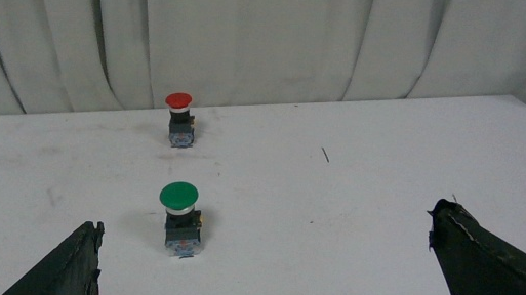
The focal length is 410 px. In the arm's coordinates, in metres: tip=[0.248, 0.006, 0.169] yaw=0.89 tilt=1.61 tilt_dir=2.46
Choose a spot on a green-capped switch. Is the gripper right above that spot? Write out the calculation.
Green-capped switch: pixel (180, 220)
Spot straight below the gripper: below the image
Gap right in the image ≈ -0.053 m
Gap up in the image ≈ 0.257 m
Image right, in the arm's axes = (cos(yaw), sin(yaw)) = (cos(0.89), sin(0.89)) = (0.629, 0.777)
Image up, in the arm's axes = (-sin(yaw), cos(yaw)) = (-0.777, 0.629)
Move = gap right × image right + gap up × image up = -0.053 × (0.629, 0.777) + 0.257 × (-0.777, 0.629) = (-0.233, 0.120) m
Target = tip + move = (0.248, 0.006) + (-0.233, 0.120) = (0.015, 0.126) m
Distance to move = √((-0.233)² + 0.120²) = 0.262 m
Lined up (within 0.02 m)? 0.262 ≥ 0.02, so no
